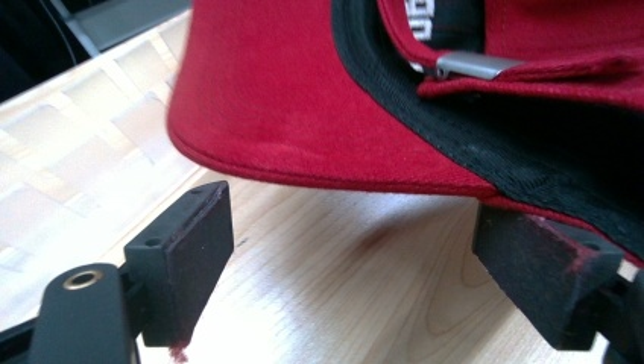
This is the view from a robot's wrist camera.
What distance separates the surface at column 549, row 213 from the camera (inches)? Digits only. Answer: 3.1
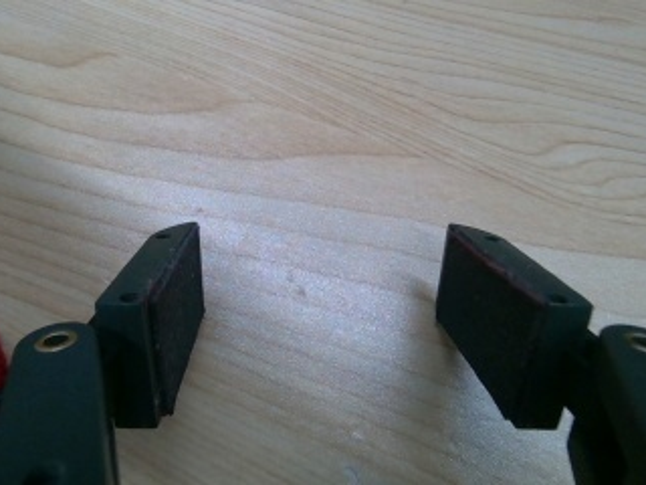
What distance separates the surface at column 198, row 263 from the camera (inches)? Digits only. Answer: 3.7
